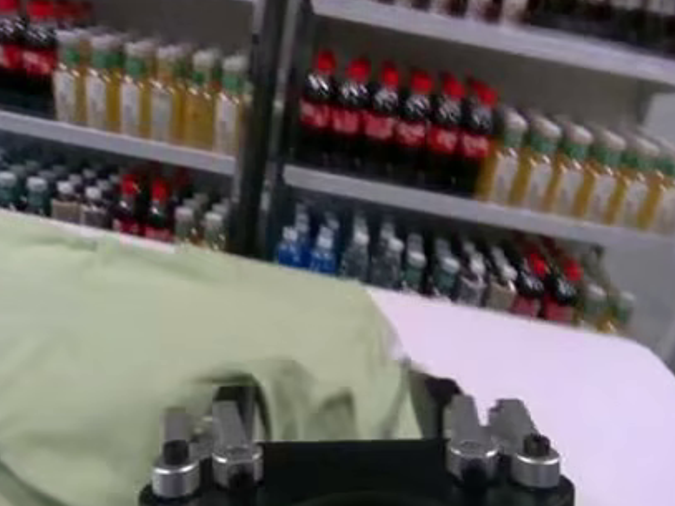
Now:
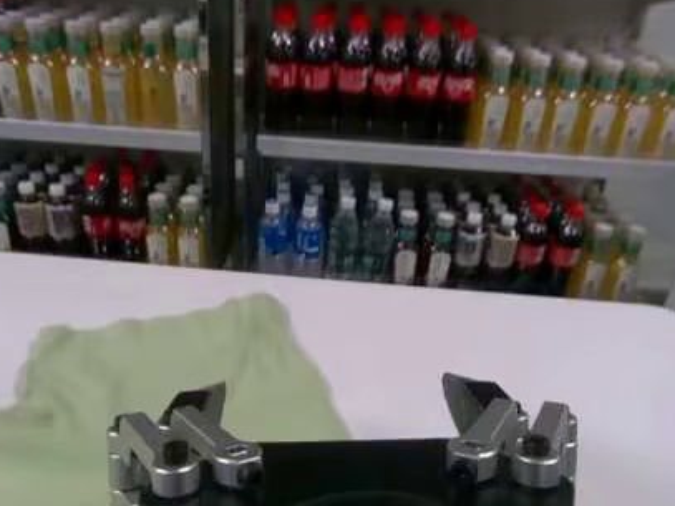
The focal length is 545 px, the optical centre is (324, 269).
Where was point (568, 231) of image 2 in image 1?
[563, 290]
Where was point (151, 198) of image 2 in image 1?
[179, 211]
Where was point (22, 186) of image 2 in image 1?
[61, 186]
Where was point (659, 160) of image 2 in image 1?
[653, 233]
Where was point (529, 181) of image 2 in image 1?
[531, 240]
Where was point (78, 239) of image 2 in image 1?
hidden
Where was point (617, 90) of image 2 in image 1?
[619, 166]
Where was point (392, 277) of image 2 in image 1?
hidden
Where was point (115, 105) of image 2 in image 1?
[160, 123]
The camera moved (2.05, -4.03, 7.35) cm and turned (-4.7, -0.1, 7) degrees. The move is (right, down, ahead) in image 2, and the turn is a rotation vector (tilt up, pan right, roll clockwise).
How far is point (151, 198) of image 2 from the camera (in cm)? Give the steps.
Same point in image 1: (179, 211)
Lens distortion: small
Without the rotation = (179, 211) rotated by (4.7, 0.1, -7) degrees = (170, 184)
Disparity in x = 170 - 151 = 19 px
Pixels from centre = 170 - 324 = -154 px
Depth = (focal length * move right - pixels from centre * move ahead) / disparity = (545 * 2.05 - (-154) * 7.35) / 19 = (1117.25 - (-1131.9)) / 19 = 2249.15 / 19 = 118.4 cm
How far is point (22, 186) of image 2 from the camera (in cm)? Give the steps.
Same point in image 1: (61, 186)
Lens distortion: small
Without the rotation = (61, 186) rotated by (4.7, 0.1, -7) degrees = (48, 173)
Disparity in x = 48 - 22 = 26 px
Pixels from centre = 48 - 324 = -276 px
Depth = (focal length * move right - pixels from centre * move ahead) / disparity = (545 * 2.05 - (-276) * 7.35) / 26 = (1117.25 - (-2028.6)) / 26 = 3145.85 / 26 = 121.0 cm
